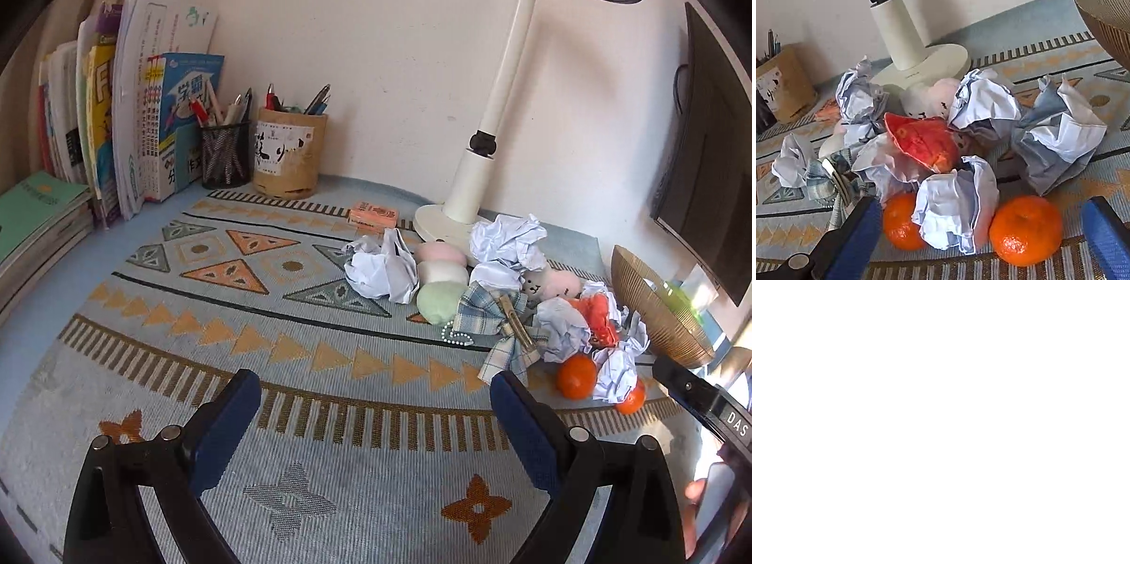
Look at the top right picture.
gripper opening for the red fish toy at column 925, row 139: 1.6 inches
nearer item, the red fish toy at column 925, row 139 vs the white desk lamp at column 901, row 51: The red fish toy
